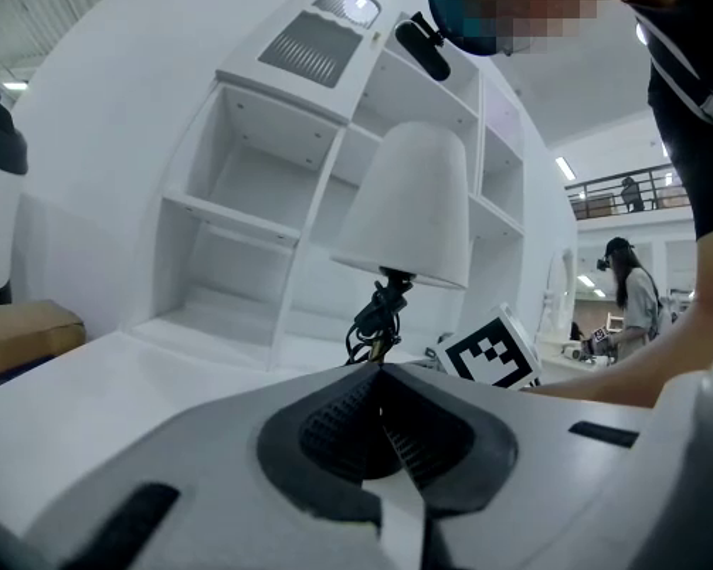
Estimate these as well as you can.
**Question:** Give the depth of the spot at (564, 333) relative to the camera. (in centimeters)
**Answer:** 128.1 centimeters

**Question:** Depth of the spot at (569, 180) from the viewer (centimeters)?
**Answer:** 342.5 centimeters

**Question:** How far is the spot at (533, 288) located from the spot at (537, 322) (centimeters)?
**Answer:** 25.6 centimeters

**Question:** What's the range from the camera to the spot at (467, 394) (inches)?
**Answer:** 3.0 inches

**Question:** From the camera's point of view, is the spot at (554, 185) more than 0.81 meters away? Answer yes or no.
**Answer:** yes

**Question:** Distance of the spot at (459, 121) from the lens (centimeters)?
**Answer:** 54.9 centimeters

